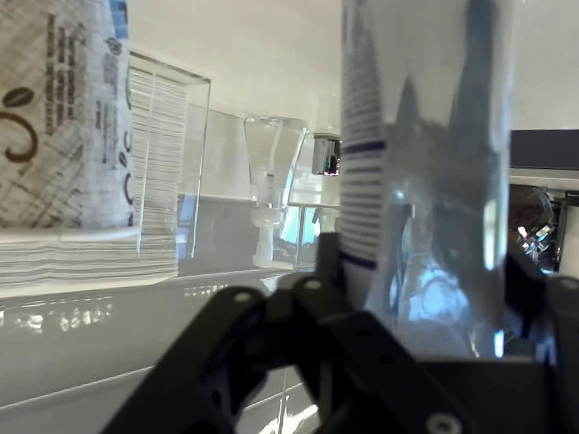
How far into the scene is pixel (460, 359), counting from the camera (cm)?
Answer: 9.5 cm
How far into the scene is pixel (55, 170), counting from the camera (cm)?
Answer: 15.1 cm
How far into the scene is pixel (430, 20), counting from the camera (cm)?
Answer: 12.1 cm
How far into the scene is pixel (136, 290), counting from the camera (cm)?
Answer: 50.6 cm
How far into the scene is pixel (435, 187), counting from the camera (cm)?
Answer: 12.8 cm
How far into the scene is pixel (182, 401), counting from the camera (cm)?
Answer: 8.5 cm
